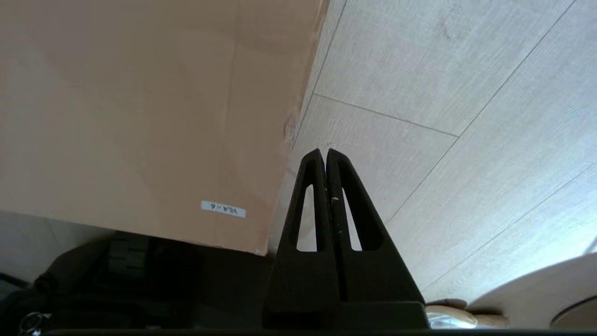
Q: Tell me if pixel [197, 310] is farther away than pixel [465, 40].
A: Yes.
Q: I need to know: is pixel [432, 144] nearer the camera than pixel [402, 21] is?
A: No.
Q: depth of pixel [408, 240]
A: 56.6 centimeters.
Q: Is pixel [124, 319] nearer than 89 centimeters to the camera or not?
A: Yes.
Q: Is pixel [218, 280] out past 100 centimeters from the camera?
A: No.
